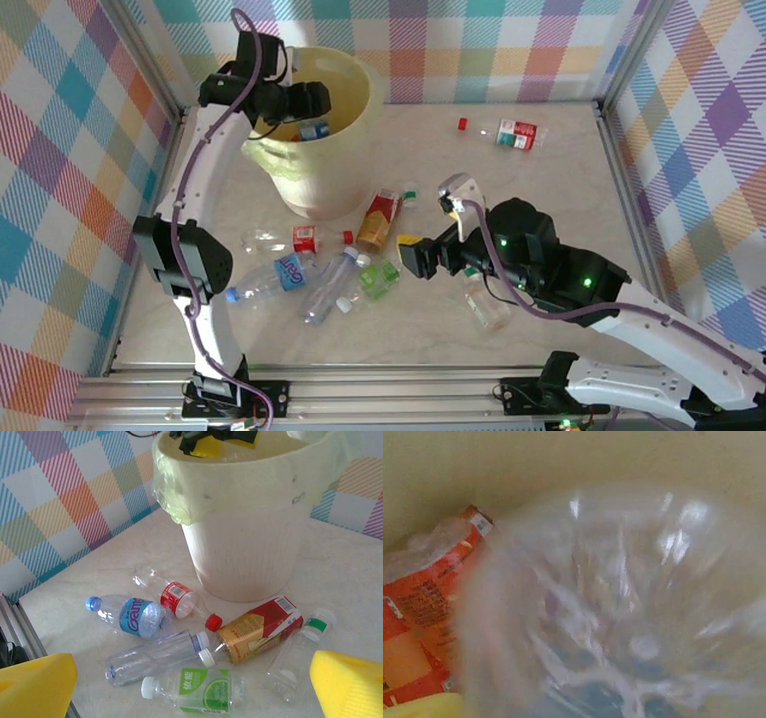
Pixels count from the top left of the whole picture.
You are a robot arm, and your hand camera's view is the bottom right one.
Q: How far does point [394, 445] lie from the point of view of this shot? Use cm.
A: 20.7 centimetres
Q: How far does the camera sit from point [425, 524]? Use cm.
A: 27.1 centimetres
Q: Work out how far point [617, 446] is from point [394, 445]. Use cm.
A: 10.1 centimetres
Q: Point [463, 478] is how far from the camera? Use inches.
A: 9.9 inches
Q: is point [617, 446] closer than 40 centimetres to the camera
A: Yes
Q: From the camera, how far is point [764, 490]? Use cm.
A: 17.9 centimetres
